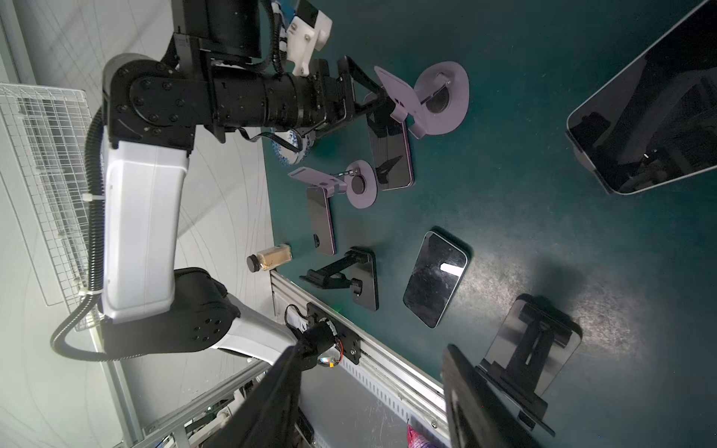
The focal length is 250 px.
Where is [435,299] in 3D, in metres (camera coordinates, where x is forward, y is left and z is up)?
(0.396, -0.107, -0.120)

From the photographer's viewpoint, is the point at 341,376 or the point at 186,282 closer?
the point at 186,282

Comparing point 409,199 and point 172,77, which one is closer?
point 172,77

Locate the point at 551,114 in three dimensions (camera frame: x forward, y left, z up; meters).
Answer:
(0.264, -0.193, 0.101)

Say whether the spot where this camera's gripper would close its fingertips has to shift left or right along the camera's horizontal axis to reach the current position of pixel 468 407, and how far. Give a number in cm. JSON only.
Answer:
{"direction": "right", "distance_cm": 2.9}

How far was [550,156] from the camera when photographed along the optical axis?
27.0cm

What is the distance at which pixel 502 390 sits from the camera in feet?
0.73

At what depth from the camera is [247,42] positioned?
0.756ft

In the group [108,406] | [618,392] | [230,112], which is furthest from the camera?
[108,406]

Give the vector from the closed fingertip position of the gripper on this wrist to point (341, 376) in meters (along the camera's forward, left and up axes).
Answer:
(0.545, 0.066, -0.327)

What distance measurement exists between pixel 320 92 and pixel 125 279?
0.26m

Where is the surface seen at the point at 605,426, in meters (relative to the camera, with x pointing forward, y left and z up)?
(0.276, -0.261, -0.215)

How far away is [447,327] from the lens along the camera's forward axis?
39.7 centimetres

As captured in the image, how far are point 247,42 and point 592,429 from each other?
52.7 cm

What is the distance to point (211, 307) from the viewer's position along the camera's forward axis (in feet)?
1.00

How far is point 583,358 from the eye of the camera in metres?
0.28

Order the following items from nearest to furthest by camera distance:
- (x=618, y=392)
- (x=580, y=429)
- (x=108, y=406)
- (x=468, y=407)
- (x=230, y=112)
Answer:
1. (x=468, y=407)
2. (x=230, y=112)
3. (x=618, y=392)
4. (x=580, y=429)
5. (x=108, y=406)

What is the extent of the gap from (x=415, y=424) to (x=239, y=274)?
585 millimetres

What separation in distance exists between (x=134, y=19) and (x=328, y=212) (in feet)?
1.75

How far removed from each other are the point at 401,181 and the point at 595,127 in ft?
0.79

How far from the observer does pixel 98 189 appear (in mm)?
225

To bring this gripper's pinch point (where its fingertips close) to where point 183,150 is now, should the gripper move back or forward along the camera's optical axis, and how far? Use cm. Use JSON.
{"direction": "forward", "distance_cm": 13.8}

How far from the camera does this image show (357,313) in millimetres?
550

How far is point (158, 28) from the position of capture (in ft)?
1.76

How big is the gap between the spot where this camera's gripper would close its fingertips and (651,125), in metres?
0.23

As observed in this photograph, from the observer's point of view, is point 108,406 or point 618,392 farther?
point 108,406

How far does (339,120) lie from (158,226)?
212 mm
